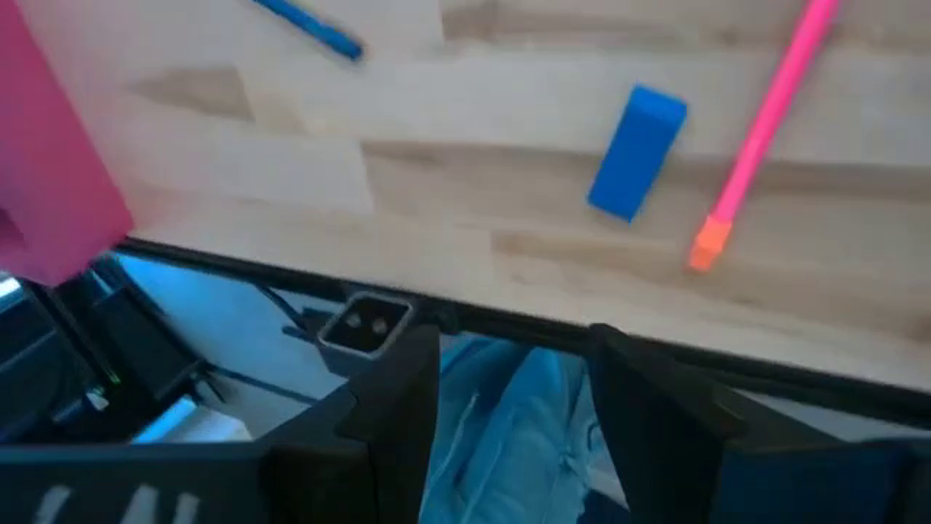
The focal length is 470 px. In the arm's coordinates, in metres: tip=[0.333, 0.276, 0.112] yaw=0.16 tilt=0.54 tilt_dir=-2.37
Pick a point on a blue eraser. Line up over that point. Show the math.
Blue eraser: at (655, 114)
Where the gripper would land: (624, 157)
Error right in the image ≈ 0.007 m
Error up in the image ≈ 0.019 m
Image right, in the arm's axes = (cos(yaw), sin(yaw)) = (cos(0.16), sin(0.16)) = (0.987, 0.159)
Image up, in the arm's axes = (-sin(yaw), cos(yaw)) = (-0.159, 0.987)
Move = error right * image right + error up * image up = 0.007 * (0.987, 0.159) + 0.019 * (-0.159, 0.987) = (0.004, 0.020) m
Target = tip + move = (0.333, 0.276) + (0.004, 0.020) = (0.337, 0.296) m
Length of the move = sqrt(0.004^2 + 0.020^2) = 0.02040 m
Already lined up (within 0.02 m)? 0.02040 >= 0.02, so no
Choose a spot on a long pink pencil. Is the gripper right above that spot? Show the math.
Long pink pencil: at (716, 233)
Where the gripper would land: (624, 157)
Error right in the image ≈ 0.040 m
Error up in the image ≈ -0.023 m
Image right, in the arm's axes = (cos(yaw), sin(yaw)) = (cos(0.16), sin(0.16)) = (0.987, 0.159)
Image up, in the arm's axes = (-sin(yaw), cos(yaw)) = (-0.159, 0.987)
Move = error right * image right + error up * image up = 0.040 * (0.987, 0.159) + (-0.023) * (-0.159, 0.987) = (0.043, -0.016) m
Target = tip + move = (0.333, 0.276) + (0.043, -0.016) = (0.376, 0.260) m
Length of the move = sqrt(0.043^2 + (-0.016)^2) = 0.046 m
Lined up (within 0.02 m)? 0.046 >= 0.02, so no
